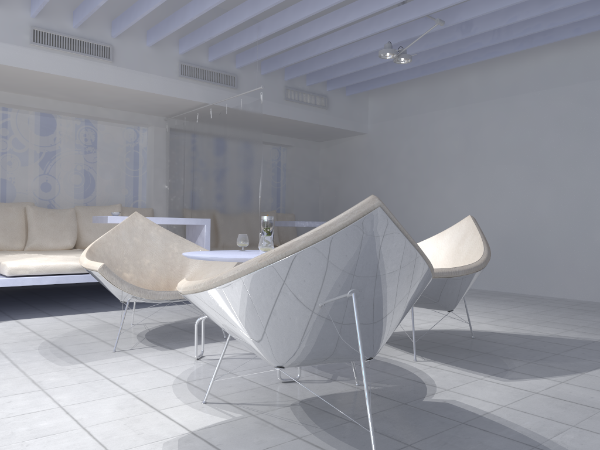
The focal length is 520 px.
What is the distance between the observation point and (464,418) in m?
1.83

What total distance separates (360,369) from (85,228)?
4175 millimetres

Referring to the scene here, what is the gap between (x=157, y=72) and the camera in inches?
206

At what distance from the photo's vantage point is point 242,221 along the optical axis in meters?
5.05

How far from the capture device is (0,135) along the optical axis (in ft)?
17.7

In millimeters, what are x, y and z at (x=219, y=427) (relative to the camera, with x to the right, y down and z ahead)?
(-266, 668, 1714)

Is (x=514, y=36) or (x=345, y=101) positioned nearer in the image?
(x=514, y=36)

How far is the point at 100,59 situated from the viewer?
486 centimetres

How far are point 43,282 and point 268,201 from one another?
14.1 ft

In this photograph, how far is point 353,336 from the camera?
1679 millimetres

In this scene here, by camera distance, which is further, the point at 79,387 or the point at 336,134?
the point at 336,134

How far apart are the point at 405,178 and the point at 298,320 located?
5423mm

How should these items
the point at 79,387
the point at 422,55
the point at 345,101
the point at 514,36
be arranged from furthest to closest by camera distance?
the point at 345,101 → the point at 422,55 → the point at 514,36 → the point at 79,387

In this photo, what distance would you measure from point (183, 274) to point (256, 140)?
1951mm

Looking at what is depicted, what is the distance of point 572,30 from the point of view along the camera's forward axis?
15.6 ft

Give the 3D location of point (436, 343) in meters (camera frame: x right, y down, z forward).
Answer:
(0.80, 0.69, 3.03)

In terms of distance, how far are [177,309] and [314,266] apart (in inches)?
114

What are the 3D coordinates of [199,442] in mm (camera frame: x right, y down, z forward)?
(-309, 667, 1596)

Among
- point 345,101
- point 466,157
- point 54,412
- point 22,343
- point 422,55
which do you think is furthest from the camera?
point 345,101

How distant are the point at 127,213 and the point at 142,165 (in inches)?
29.3

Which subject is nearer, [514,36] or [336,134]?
[514,36]

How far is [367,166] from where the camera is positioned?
7.26m

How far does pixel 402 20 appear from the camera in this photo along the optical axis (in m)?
4.48
